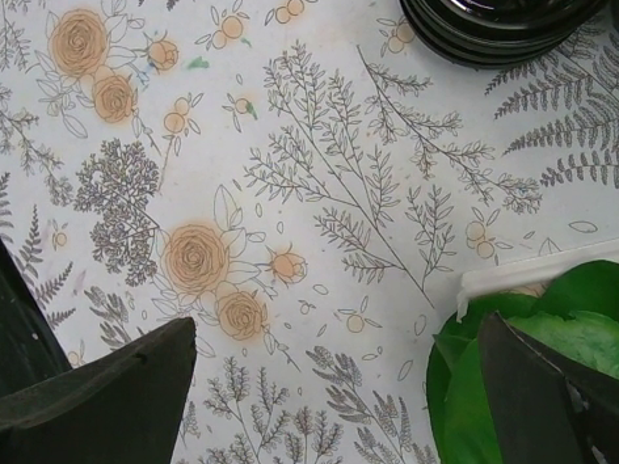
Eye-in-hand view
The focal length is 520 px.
> Given the gripper's current pointing direction, how far ahead of the fingertips is the black lid? Answer in a sentence.
Ignoring sideways offset, the black lid is ahead of the fingertips along the gripper's axis by 129 millimetres.
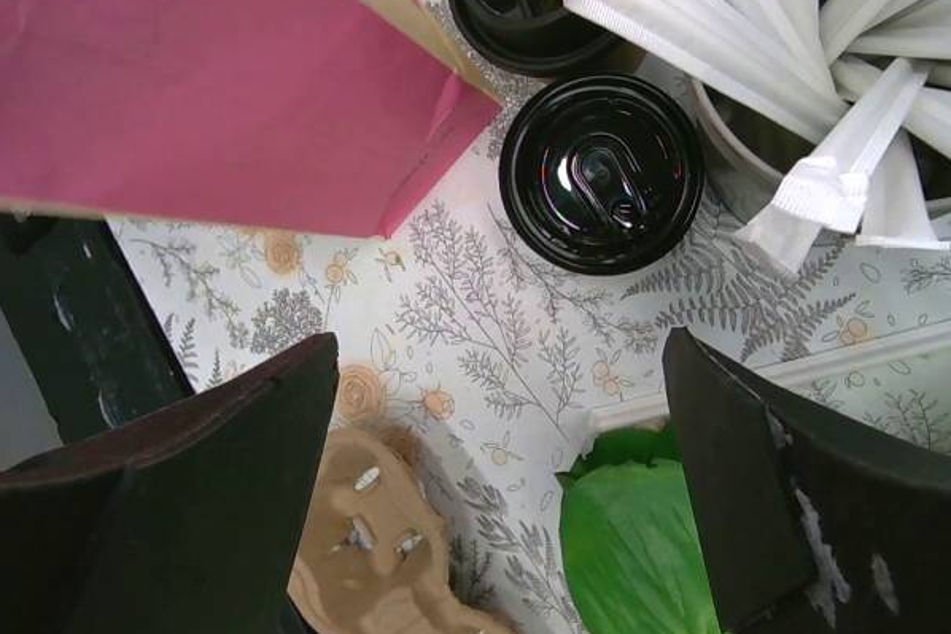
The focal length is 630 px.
> Given the gripper's current pointing direction, how far ahead of the fingertips is the black lid near (603, 161)? Answer in a sentence.
Ignoring sideways offset, the black lid near (603, 161) is ahead of the fingertips along the gripper's axis by 141 millimetres.
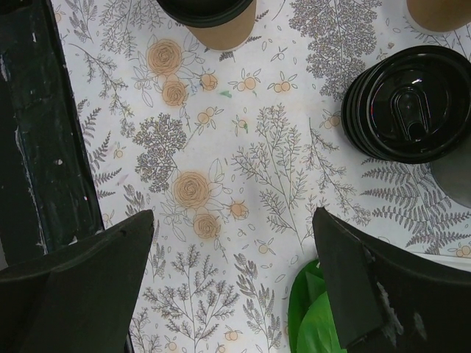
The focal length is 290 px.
> Given the gripper's current pointing direction, how far ahead of the fingertips is the black lid near (200, 14)? Answer in a sentence.
Ignoring sideways offset, the black lid near (200, 14) is ahead of the fingertips along the gripper's axis by 151 millimetres.
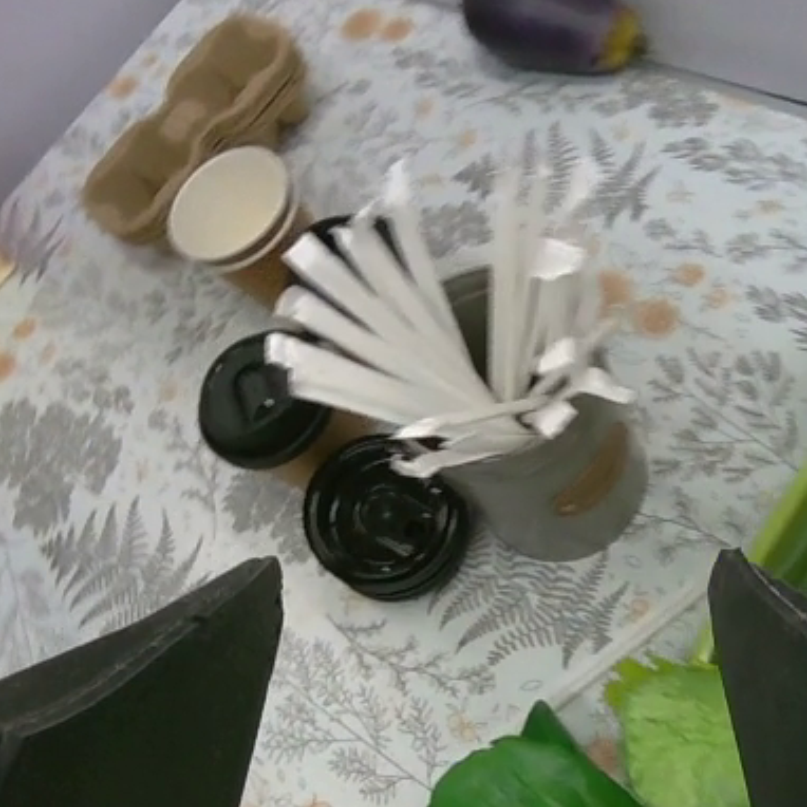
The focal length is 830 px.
> Given the gripper's current pointing direction, how far ahead of the fingertips is the black lid near (387, 533)? Answer in a sentence.
Ignoring sideways offset, the black lid near (387, 533) is ahead of the fingertips along the gripper's axis by 202 millimetres.
